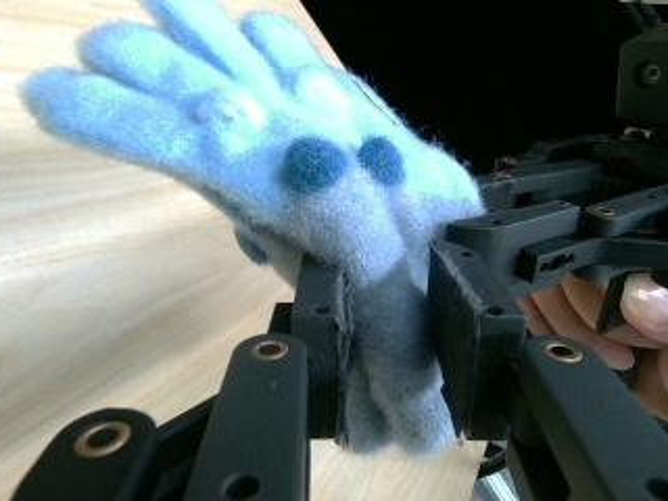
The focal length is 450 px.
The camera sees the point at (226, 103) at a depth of 0.090 meters.
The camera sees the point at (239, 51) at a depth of 0.100 meters.
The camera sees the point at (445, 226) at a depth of 0.111 meters.
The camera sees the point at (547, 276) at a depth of 0.115 meters.
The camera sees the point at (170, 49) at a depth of 0.095 meters.
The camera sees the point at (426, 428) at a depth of 0.087 meters.
